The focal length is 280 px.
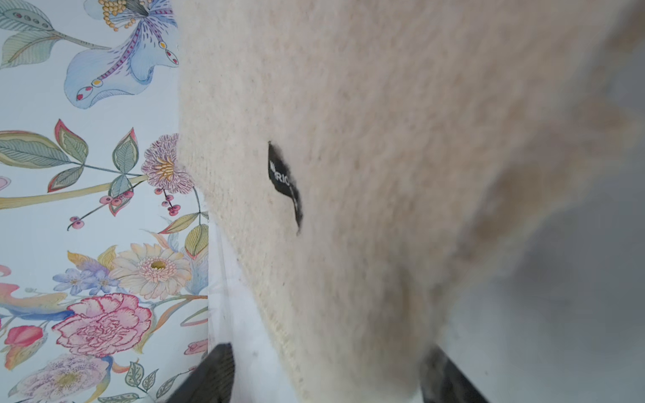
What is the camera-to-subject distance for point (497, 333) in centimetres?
11.1

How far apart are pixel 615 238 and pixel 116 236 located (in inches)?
20.26

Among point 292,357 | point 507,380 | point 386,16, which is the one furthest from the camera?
point 292,357

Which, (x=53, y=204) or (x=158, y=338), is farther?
(x=158, y=338)

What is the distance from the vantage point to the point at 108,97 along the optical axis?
32.9 centimetres

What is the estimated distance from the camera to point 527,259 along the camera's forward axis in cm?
9.9

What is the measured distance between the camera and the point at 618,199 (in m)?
0.078

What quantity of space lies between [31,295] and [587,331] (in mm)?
581

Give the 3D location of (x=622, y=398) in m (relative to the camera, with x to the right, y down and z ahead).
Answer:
(0.090, 0.055, 0.084)

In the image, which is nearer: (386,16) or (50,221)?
(386,16)

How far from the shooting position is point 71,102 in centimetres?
31.3

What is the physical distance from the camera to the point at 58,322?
44.0 cm

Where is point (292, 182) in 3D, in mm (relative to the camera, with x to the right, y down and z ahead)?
(-14, -9, 137)

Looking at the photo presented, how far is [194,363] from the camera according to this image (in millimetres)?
685

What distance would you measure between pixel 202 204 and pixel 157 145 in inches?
4.43

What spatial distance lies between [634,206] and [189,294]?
2.011ft

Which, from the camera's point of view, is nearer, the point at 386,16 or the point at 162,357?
the point at 386,16

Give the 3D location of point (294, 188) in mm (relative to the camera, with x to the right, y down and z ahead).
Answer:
(-13, -6, 136)

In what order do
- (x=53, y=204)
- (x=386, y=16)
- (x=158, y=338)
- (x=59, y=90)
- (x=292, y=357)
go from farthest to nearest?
(x=158, y=338) > (x=53, y=204) > (x=59, y=90) > (x=292, y=357) > (x=386, y=16)

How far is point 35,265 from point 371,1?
1.692 ft

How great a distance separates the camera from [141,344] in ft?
1.825

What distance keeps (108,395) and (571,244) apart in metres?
0.795

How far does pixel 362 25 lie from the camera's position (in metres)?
0.074
